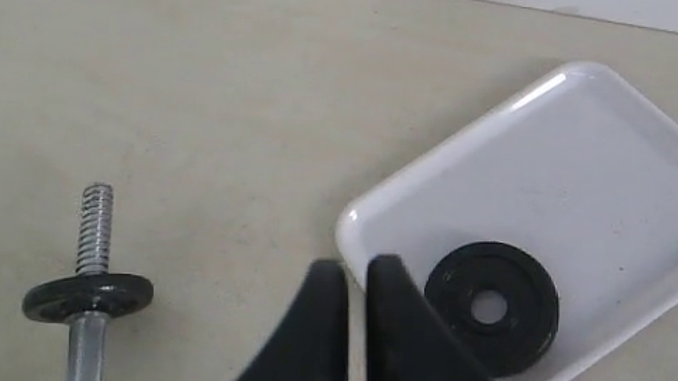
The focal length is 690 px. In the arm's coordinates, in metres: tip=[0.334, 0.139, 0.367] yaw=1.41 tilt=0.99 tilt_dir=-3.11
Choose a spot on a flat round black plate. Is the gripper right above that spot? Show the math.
Flat round black plate: pixel (492, 308)
Spot straight below the gripper: below the picture
Gap right in the picture ~ 0.003 m
Gap up in the picture ~ 0.129 m
Picture right, in the arm's axes = (cos(yaw), sin(yaw)) = (cos(1.41), sin(1.41)) = (0.160, 0.987)
Picture up, in the arm's axes = (-sin(yaw), cos(yaw)) = (-0.987, 0.160)
Move = gap right * picture right + gap up * picture up = 0.003 * (0.160, 0.987) + 0.129 * (-0.987, 0.160) = (-0.127, 0.024) m
New position = tip + move = (0.334, 0.139) + (-0.127, 0.024) = (0.207, 0.163) m
Distance to move = sqrt((-0.127)**2 + 0.024**2) = 0.129 m
Lined up (within 0.02 m)? 0.129 >= 0.02, so no
